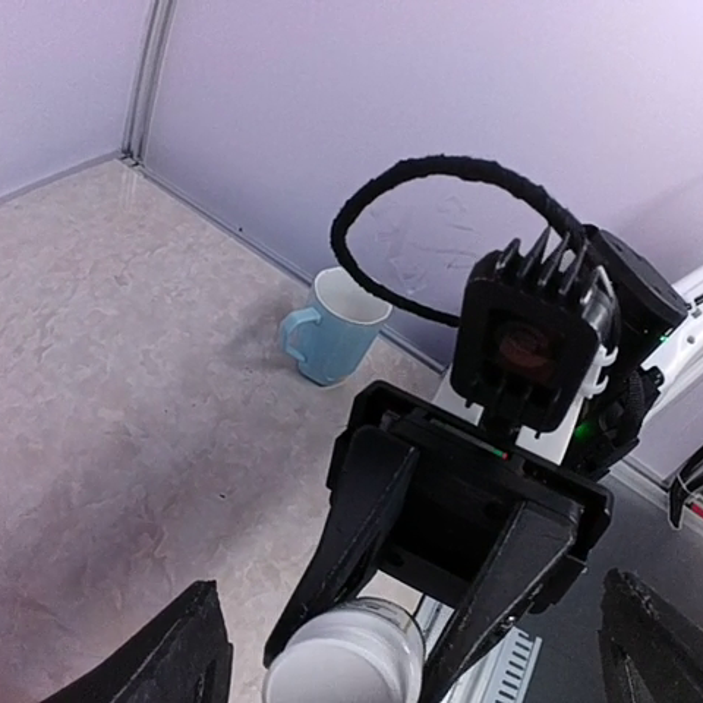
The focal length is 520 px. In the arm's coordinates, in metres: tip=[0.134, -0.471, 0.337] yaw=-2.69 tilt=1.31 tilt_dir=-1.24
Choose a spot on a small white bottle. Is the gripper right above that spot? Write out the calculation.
Small white bottle: pixel (358, 652)
Spot straight below the gripper: (385, 628)
Offset right in the picture ≈ -0.008 m
Offset up in the picture ≈ -0.006 m
Picture right, in the arm's axes = (cos(yaw), sin(yaw)) = (cos(-2.69), sin(-2.69)) = (-0.900, -0.436)
Picture up, in the arm's axes = (-sin(yaw), cos(yaw)) = (0.436, -0.900)
Move = offset right × picture right + offset up × picture up = -0.008 × (-0.900, -0.436) + (-0.006) × (0.436, -0.900) = (0.005, 0.009) m
Goal = tip + move = (0.134, -0.471) + (0.005, 0.009) = (0.139, -0.462) m
Distance to move = √(0.005² + 0.009²) = 0.010 m
Lined up (within 0.02 m)? 0.010 < 0.02, so yes
